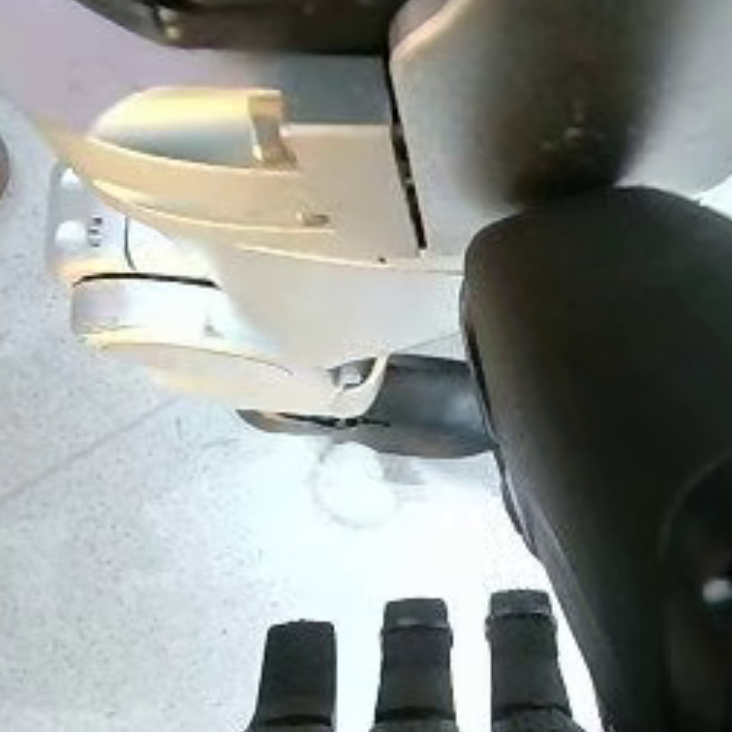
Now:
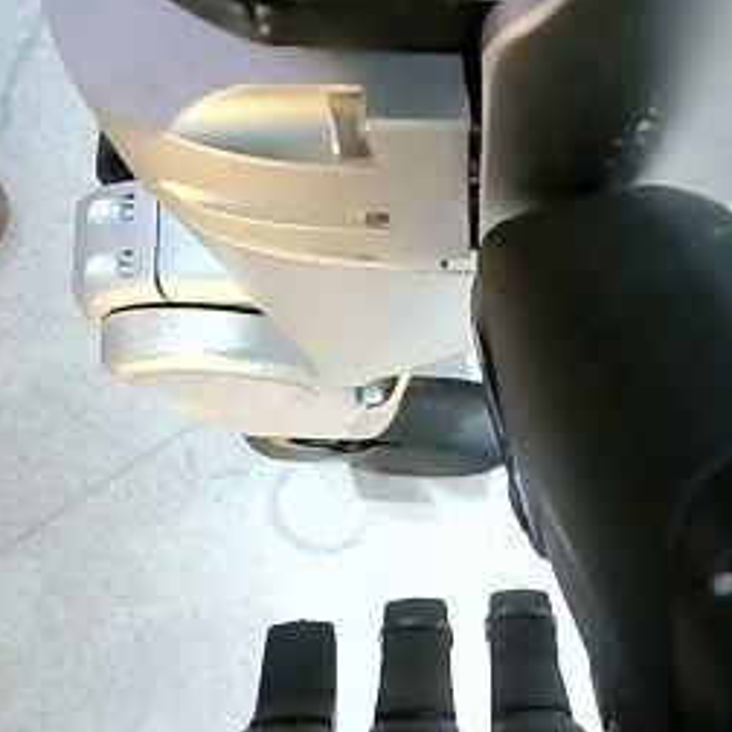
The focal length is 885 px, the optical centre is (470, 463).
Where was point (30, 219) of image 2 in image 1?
[31, 177]
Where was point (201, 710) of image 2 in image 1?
[179, 678]
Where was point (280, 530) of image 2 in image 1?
[267, 502]
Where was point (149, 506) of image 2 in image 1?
[137, 472]
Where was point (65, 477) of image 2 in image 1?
[55, 439]
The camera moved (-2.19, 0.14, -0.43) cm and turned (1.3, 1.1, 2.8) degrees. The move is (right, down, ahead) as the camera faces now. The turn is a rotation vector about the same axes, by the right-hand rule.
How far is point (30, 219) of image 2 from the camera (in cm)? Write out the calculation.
In image 1: (31, 177)
Lens distortion: small
With the camera's turn undone = (31, 177) rotated by (-1.3, -1.1, -2.8) degrees = (0, 218)
Shift in x = 0 - 30 = -30 px
Pixels from centre = 0 - 470 = -470 px
Depth = (focal length * move right - pixels from centre * move ahead) / shift = (885 * (-2.19) - (-470) * (-0.43)) / (-30) = (-1938.15 - 202.1) / (-30) = -2140.25 / (-30) = 71.3 cm
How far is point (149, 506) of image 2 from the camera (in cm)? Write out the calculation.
In image 1: (137, 472)
Lens distortion: small
With the camera's turn undone = (137, 472) rotated by (-1.3, -1.1, -2.8) degrees = (119, 509)
Shift in x = 119 - 149 = -30 px
Pixels from centre = 119 - 470 = -351 px
Depth = (focal length * move right - pixels from centre * move ahead) / shift = (885 * (-2.19) - (-351) * (-0.43)) / (-30) = (-1938.15 - 150.93) / (-30) = -2089.08 / (-30) = 69.6 cm
